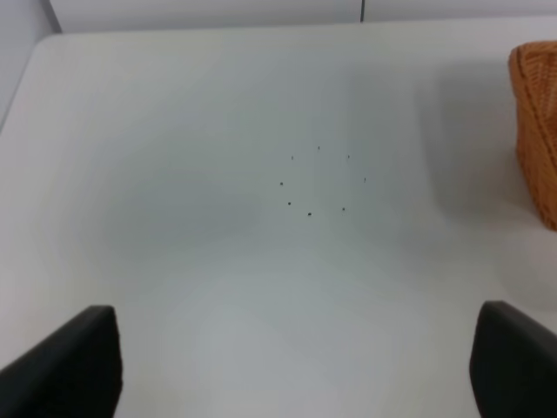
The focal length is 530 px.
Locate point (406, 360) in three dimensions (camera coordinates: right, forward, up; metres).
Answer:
(0.100, 0.432, -0.121)

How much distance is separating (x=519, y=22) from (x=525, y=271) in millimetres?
367

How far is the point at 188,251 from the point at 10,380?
1.368ft

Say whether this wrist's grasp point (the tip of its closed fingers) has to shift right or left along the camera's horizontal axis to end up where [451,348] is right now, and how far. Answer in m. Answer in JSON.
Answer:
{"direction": "right", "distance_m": 0.134}

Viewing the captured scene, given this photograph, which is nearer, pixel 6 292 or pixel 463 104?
pixel 6 292

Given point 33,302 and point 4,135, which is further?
point 4,135

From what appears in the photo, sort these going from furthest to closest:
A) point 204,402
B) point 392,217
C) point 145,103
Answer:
point 145,103, point 392,217, point 204,402

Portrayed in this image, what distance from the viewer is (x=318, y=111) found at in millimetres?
604

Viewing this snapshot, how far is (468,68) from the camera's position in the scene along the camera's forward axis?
631mm

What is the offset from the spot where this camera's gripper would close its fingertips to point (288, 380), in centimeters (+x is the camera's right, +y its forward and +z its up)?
(0.1, 30.4, -10.5)

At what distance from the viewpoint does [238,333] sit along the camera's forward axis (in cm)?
45.2

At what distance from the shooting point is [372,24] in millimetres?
689

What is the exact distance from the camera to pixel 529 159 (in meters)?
0.503

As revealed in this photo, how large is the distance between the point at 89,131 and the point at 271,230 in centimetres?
25.1

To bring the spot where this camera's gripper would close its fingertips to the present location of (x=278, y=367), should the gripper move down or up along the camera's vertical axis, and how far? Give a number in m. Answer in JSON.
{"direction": "down", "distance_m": 0.097}

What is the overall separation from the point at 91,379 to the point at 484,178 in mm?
496

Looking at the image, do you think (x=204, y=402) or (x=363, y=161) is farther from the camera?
(x=363, y=161)

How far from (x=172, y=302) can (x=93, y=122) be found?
259mm

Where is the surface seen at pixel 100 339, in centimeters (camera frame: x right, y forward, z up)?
(-3.7, 10.9, -2.6)

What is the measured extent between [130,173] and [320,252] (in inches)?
8.79

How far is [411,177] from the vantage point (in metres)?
0.541

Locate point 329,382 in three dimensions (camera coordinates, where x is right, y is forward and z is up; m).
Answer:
(0.037, 0.425, -0.136)

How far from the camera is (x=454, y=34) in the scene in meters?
0.669

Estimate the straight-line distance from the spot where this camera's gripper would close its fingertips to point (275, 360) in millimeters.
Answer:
327

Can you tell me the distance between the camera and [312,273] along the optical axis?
18.99 inches

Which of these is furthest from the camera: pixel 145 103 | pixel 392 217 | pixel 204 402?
pixel 145 103

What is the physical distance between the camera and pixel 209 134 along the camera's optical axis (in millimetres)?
590
